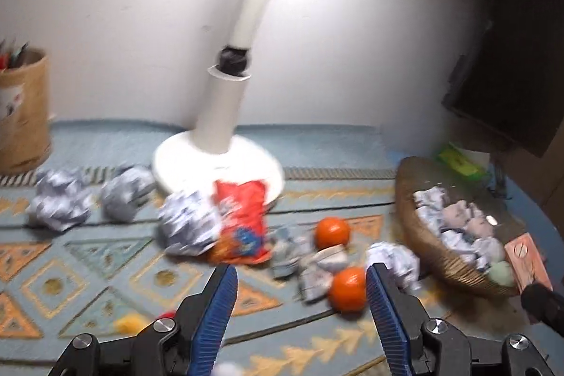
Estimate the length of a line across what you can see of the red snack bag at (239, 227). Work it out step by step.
Actual span ≈ 7.5 cm
Endpoints: (239, 184), (239, 263)
Apparent span = 263 - 184 = 79 px
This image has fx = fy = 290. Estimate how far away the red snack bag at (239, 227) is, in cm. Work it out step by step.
Depth = focal length · actual span / apparent span = 290 · 7.5 / 79 = 27.5 cm
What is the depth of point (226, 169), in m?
0.33
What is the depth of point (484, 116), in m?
0.52
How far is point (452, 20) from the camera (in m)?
0.45
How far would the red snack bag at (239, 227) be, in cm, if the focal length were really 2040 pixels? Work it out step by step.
Depth = focal length · actual span / apparent span = 2040 · 7.5 / 79 = 193.7 cm
